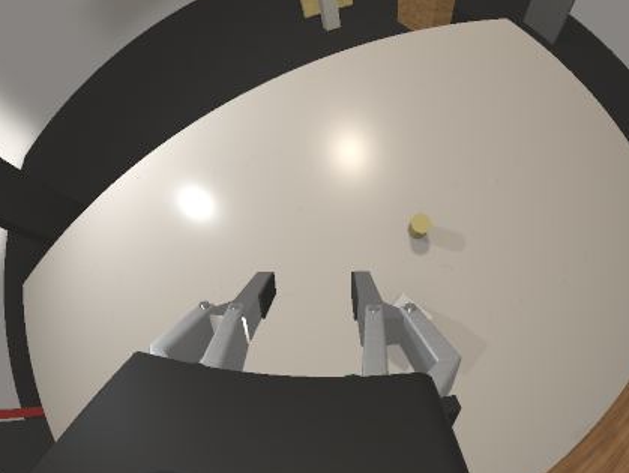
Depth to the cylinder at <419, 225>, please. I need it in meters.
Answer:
approx. 0.262 m
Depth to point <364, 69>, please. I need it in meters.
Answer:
approx. 0.371 m
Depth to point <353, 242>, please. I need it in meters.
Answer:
approx. 0.296 m
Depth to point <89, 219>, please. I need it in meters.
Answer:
approx. 0.406 m
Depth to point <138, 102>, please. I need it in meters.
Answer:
approx. 1.706 m
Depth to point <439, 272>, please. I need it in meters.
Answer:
approx. 0.268 m
